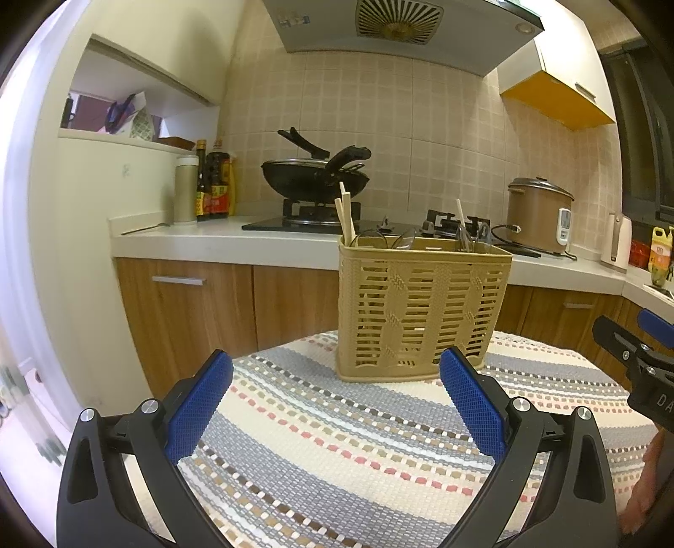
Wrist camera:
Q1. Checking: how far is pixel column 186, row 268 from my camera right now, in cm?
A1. 46.5 centimeters

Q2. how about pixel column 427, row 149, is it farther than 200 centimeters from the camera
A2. no

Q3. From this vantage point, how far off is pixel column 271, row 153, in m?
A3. 0.930 meters

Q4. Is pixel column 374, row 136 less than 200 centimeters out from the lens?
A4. yes

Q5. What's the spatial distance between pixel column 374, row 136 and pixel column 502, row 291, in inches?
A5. 34.3 inches

